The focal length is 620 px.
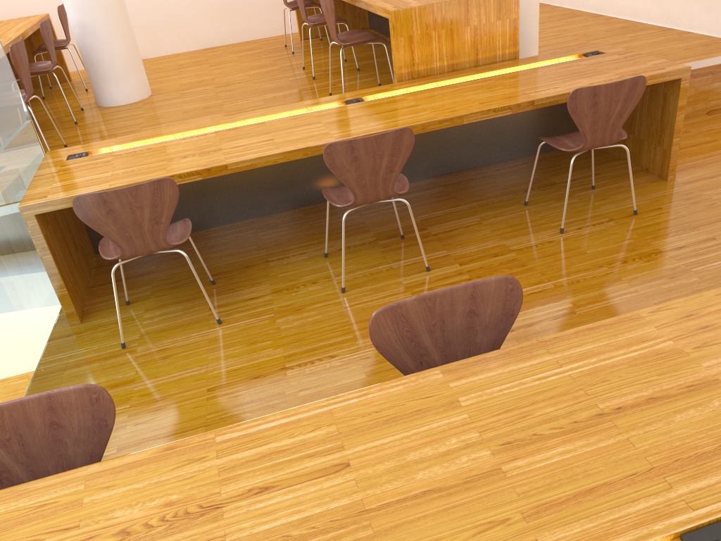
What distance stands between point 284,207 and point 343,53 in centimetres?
242

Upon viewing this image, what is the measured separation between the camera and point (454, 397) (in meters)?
1.29

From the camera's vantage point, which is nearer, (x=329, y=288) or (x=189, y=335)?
(x=189, y=335)

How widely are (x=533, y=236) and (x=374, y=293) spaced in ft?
2.86

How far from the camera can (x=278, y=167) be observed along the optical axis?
3526 mm

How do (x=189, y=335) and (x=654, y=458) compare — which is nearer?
(x=654, y=458)

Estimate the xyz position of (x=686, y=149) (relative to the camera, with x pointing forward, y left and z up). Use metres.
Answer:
(3.73, -1.95, 0.72)

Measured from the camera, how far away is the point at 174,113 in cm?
445

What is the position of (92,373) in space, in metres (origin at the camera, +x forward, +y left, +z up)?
(2.52, 1.08, -0.42)

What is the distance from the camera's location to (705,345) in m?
1.33

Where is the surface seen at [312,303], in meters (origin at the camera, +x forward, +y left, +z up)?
(2.78, 0.21, -0.15)

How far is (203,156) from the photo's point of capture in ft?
9.25

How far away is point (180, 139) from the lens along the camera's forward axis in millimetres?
3077

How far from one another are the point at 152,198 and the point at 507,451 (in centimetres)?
175

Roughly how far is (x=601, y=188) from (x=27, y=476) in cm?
304

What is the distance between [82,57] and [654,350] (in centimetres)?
470

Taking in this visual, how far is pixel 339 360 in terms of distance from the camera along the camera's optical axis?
2.41 metres

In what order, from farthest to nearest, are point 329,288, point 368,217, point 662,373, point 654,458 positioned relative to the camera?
point 368,217 → point 329,288 → point 662,373 → point 654,458

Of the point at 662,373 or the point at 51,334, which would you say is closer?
the point at 662,373

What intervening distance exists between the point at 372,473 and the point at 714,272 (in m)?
2.10

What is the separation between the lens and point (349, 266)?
9.90 feet

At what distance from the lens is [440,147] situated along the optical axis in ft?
12.3

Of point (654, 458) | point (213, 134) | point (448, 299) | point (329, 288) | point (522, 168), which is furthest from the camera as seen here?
point (522, 168)
